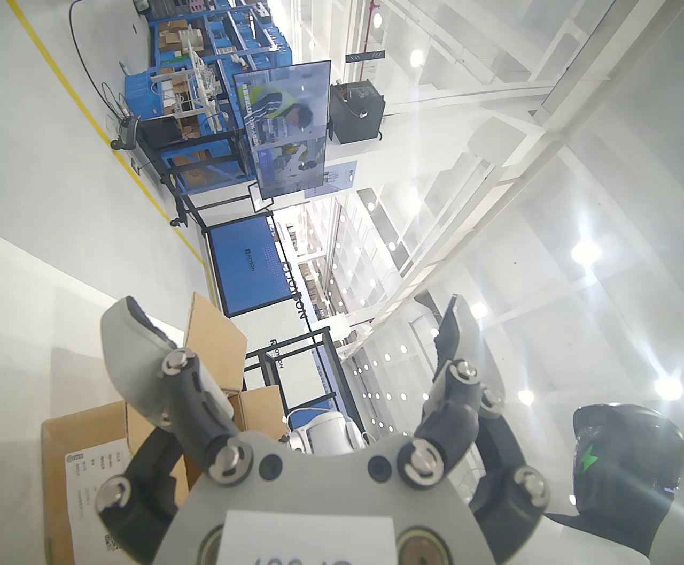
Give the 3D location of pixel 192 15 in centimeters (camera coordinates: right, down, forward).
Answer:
(-177.5, -357.1, 305.3)

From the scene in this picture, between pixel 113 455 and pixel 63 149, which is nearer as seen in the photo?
pixel 113 455

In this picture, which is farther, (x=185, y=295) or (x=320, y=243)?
(x=320, y=243)

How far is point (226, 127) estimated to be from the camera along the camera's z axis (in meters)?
2.590

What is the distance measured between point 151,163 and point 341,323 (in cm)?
417.9

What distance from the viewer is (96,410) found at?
270 millimetres

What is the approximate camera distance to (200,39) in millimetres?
2917

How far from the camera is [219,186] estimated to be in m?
3.063

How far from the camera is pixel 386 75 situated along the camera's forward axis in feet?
11.420

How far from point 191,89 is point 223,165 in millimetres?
761

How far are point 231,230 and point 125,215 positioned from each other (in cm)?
210.7

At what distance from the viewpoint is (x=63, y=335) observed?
1.066 feet

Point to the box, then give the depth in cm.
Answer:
(80, 460), 24.7 cm

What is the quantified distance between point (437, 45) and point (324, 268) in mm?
4078

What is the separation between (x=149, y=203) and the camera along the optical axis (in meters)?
2.243

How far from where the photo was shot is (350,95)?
2.587 meters

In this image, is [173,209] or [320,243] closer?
[173,209]

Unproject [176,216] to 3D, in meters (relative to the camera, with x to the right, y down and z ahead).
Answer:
(-1.723, -0.804, 2.886)
